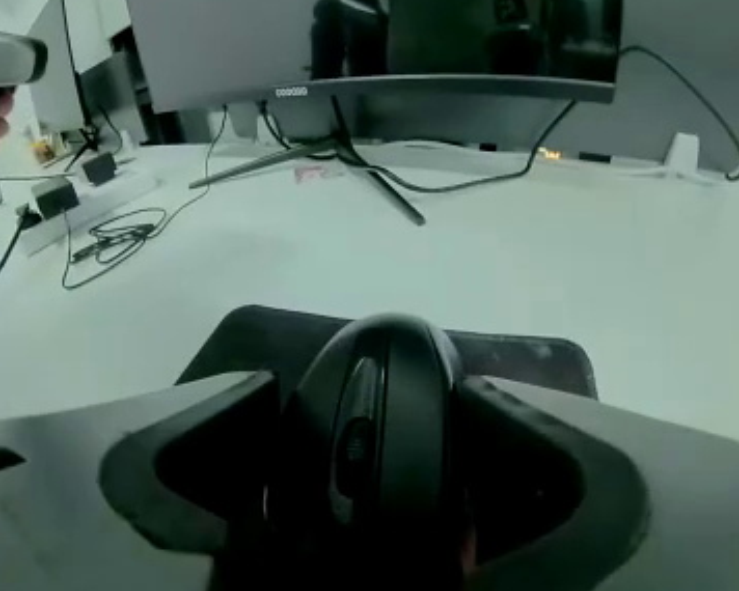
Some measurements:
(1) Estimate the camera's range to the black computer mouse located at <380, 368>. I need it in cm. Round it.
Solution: I'd estimate 11 centimeters.
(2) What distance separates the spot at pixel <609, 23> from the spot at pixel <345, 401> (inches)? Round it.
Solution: Somewhere around 12 inches.
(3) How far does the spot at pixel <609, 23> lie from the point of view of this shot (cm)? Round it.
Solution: It's roughly 14 centimeters from the lens.
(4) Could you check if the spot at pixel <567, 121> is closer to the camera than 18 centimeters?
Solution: no
